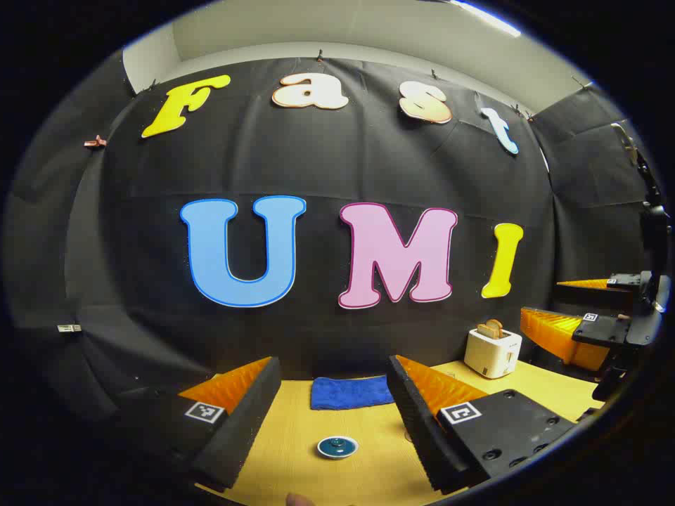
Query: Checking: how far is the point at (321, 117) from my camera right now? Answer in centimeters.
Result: 57.2cm.
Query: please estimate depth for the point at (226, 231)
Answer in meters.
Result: 0.507m.
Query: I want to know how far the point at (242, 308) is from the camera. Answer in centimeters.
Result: 53.8cm.
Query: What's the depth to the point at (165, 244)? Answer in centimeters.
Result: 47.7cm.
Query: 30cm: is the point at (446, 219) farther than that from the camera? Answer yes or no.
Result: Yes.
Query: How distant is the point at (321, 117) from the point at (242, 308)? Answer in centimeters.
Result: 67.7cm.
